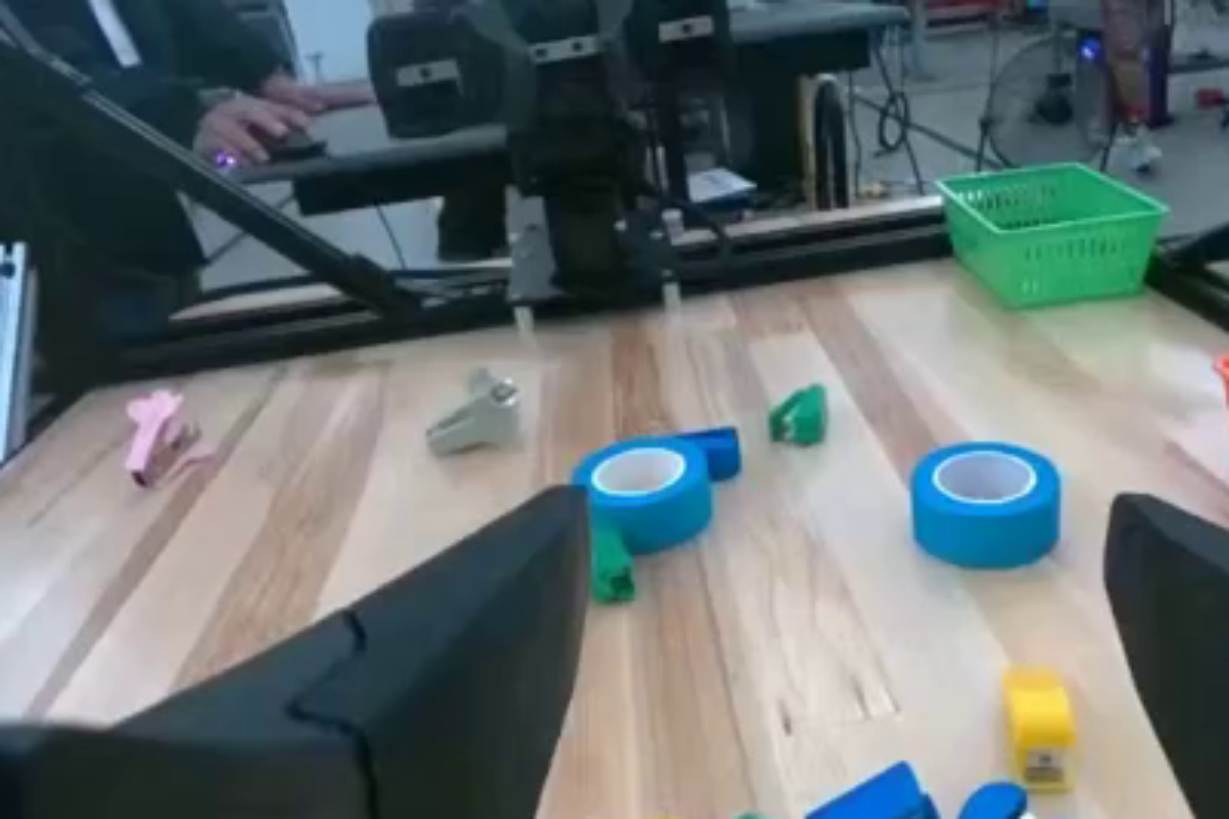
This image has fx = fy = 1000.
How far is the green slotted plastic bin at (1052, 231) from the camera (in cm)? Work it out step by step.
Real size ≈ 13.8 cm
Edge pixels: (955, 246), (1159, 222)
Size in pixels = √((1159 − 955)² + (246 − 222)²) = 205 px
Depth = focal length × real size ÷ size in pixels = 1000 × 13.8 ÷ 205 = 67.3 cm
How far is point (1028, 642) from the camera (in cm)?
35.5
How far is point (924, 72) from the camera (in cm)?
498.8
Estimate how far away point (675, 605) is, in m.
0.395
